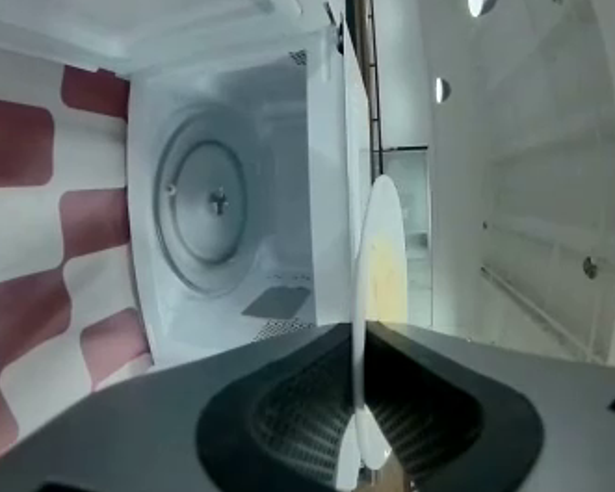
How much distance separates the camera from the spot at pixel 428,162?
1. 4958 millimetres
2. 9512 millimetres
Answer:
1
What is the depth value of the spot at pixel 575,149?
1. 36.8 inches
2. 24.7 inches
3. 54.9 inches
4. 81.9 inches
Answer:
4
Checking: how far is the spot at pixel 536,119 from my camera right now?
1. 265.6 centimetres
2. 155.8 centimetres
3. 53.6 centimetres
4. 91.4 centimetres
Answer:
1
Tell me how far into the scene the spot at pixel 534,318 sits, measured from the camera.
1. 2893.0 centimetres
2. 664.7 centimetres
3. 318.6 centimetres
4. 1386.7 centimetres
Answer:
3
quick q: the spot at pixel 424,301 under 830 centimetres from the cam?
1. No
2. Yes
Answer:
2
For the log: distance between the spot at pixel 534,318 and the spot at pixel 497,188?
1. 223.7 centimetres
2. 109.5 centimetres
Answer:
1
